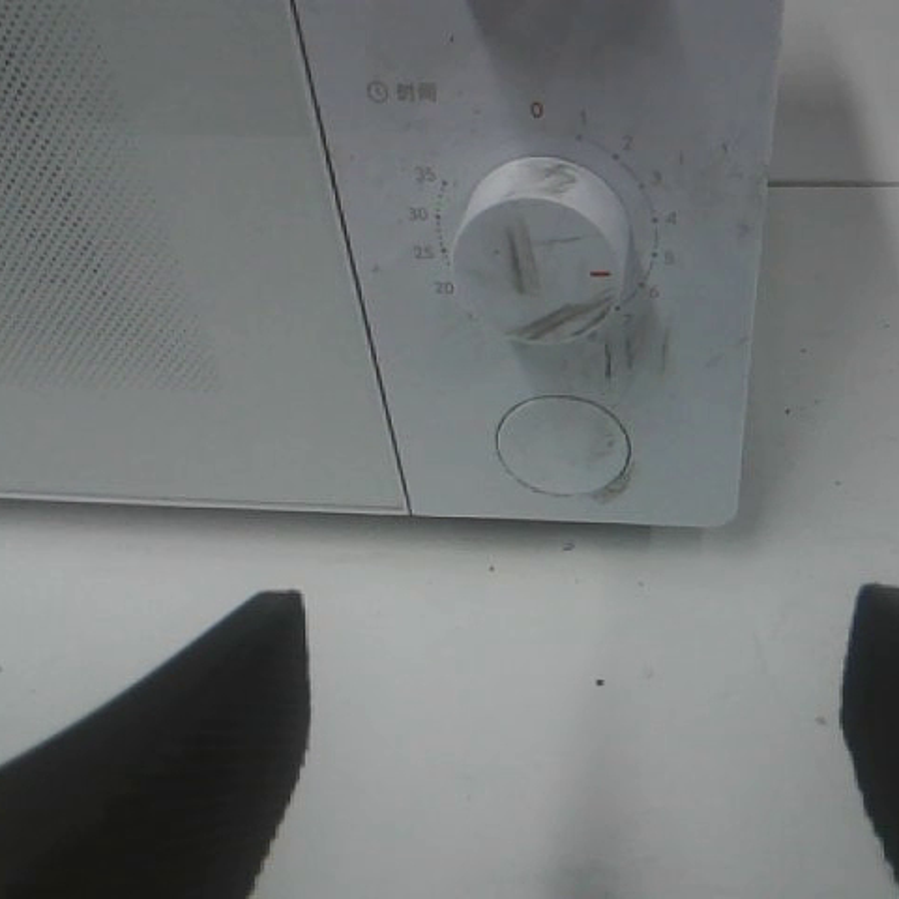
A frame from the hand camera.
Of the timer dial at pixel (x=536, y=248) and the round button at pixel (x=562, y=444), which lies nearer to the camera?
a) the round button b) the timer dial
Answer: b
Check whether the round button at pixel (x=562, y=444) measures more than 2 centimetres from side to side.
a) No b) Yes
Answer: b
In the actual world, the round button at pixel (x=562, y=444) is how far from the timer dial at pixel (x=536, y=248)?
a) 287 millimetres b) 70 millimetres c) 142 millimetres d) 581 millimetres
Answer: b
